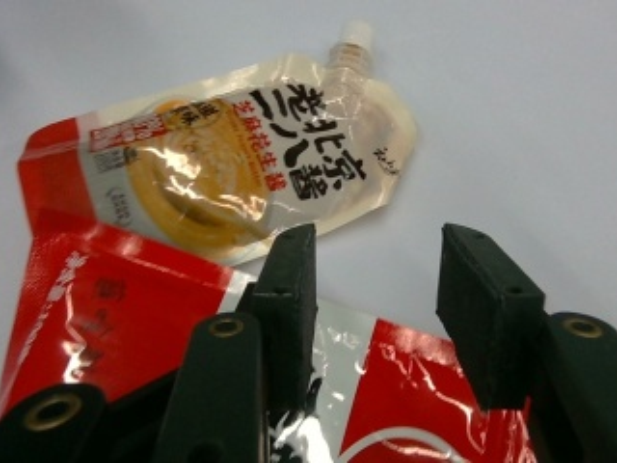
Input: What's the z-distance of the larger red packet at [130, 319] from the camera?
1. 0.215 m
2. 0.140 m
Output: 2.
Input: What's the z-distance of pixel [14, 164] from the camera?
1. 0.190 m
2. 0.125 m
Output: 1.
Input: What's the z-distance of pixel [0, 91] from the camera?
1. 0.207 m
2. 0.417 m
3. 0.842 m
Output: 1.
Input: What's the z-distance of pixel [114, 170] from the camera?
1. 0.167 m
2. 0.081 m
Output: 1.
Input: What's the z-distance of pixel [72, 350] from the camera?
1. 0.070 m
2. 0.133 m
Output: 2.
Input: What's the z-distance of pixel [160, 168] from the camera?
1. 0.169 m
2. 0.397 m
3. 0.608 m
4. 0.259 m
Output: 1.
